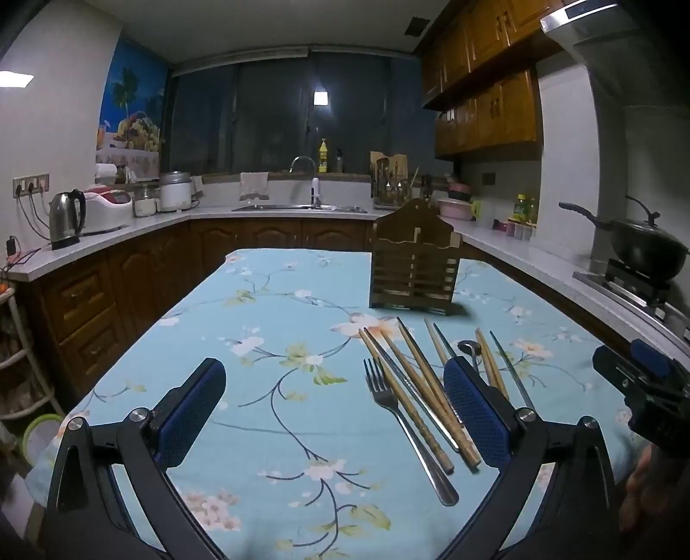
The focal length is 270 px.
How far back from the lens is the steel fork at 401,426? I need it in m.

0.205

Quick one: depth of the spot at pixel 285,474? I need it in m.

0.156

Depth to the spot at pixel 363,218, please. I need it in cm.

143.5

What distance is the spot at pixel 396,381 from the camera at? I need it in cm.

26.4

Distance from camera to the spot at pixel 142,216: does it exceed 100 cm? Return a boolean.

True

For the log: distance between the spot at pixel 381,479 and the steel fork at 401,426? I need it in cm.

5.9

